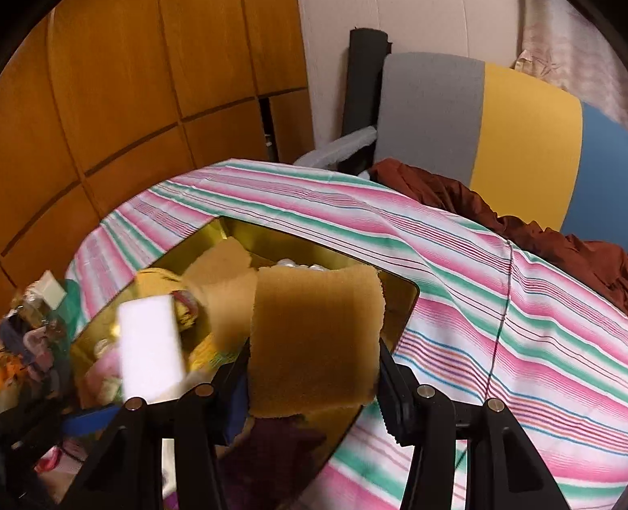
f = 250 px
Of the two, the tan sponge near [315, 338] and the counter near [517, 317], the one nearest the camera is the tan sponge.
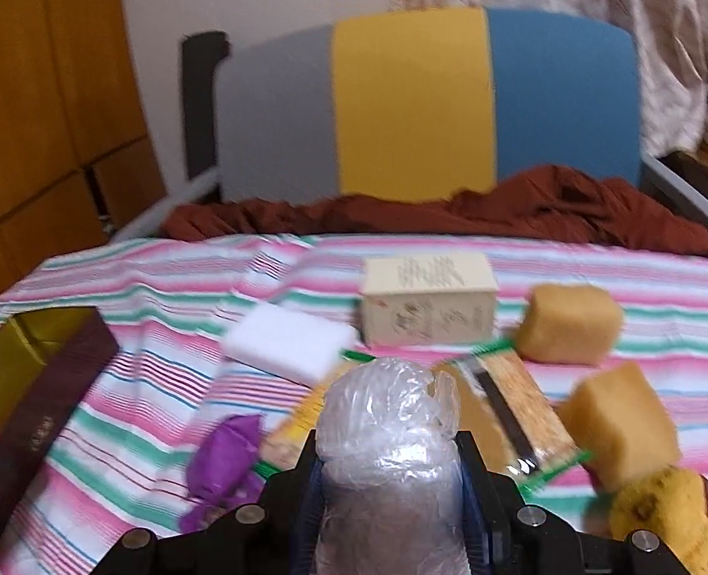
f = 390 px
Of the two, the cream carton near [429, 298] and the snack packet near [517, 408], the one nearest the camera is the snack packet.
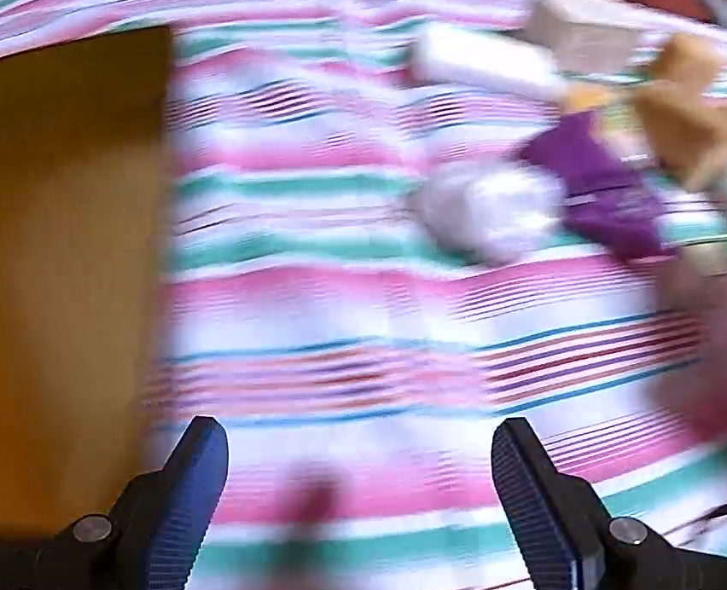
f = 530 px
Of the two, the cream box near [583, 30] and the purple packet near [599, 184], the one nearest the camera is the purple packet.
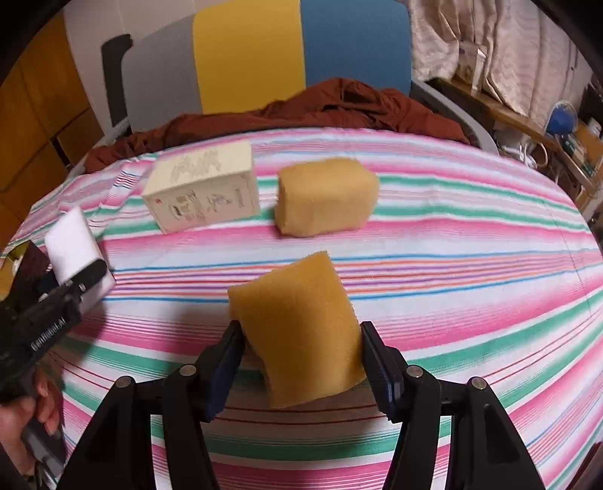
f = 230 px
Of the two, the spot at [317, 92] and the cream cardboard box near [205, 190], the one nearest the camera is the cream cardboard box near [205, 190].
